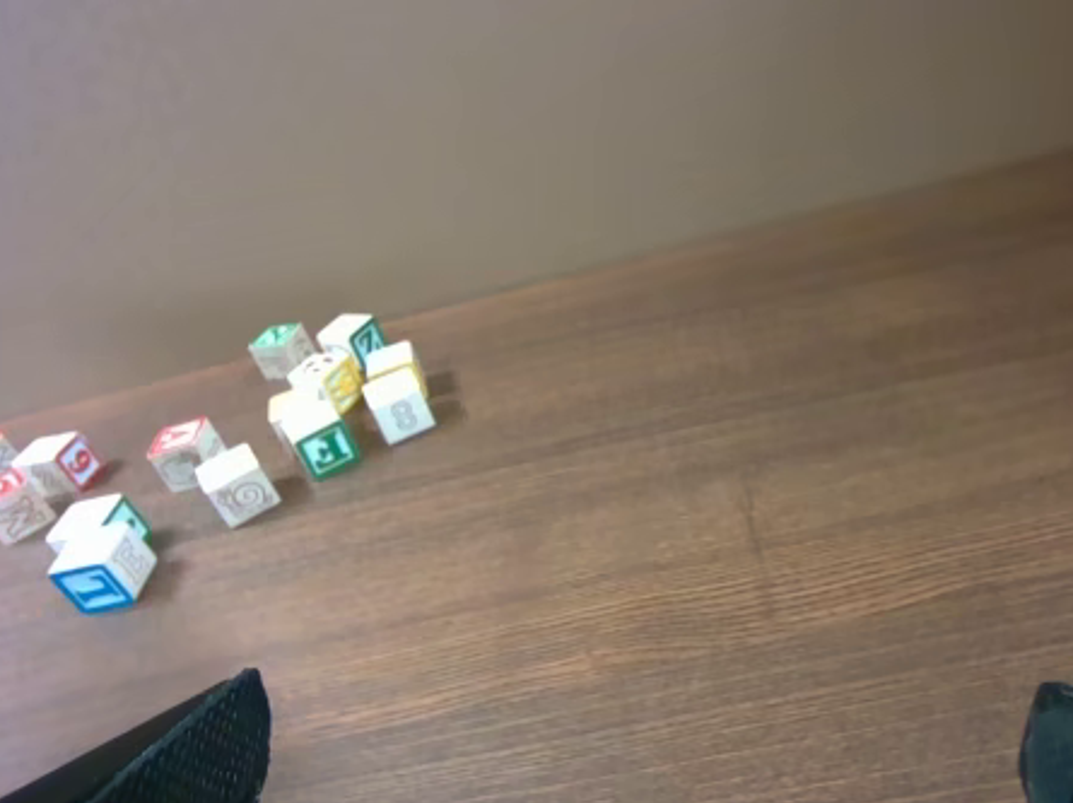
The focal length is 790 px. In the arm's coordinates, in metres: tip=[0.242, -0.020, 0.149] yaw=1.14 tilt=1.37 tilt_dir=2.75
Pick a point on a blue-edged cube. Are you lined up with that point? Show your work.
Blue-edged cube: pixel (104, 565)
Where the gripper would land, going straight down: below the picture
Gap right in the picture ≈ -0.302 m
Gap up in the picture ≈ 0.211 m
Picture right, in the arm's axes = (cos(yaw), sin(yaw)) = (cos(1.14), sin(1.14)) = (0.418, 0.909)
Picture up, in the arm's axes = (-sin(yaw), cos(yaw)) = (-0.909, 0.418)
Move = gap right * picture right + gap up * picture up = -0.302 * (0.418, 0.909) + 0.211 * (-0.909, 0.418) = (-0.318, -0.186) m
Goal = tip + move = (0.242, -0.020) + (-0.318, -0.186) = (-0.076, -0.206) m
Distance to move = sqrt((-0.318)^2 + (-0.186)^2) = 0.368 m
Lined up (within 0.02 m)? 0.368 >= 0.02, so no
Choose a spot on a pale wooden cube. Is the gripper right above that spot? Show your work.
Pale wooden cube: pixel (232, 481)
Where the gripper would land, going straight down: below the picture
Gap right in the picture ≈ -0.258 m
Gap up in the picture ≈ 0.266 m
Picture right, in the arm's axes = (cos(yaw), sin(yaw)) = (cos(1.14), sin(1.14)) = (0.418, 0.909)
Picture up, in the arm's axes = (-sin(yaw), cos(yaw)) = (-0.909, 0.418)
Move = gap right * picture right + gap up * picture up = -0.258 * (0.418, 0.909) + 0.266 * (-0.909, 0.418) = (-0.350, -0.123) m
Goal = tip + move = (0.242, -0.020) + (-0.350, -0.123) = (-0.108, -0.143) m
Distance to move = sqrt((-0.350)^2 + (-0.123)^2) = 0.371 m
Lined up (within 0.02 m)? 0.371 >= 0.02, so no
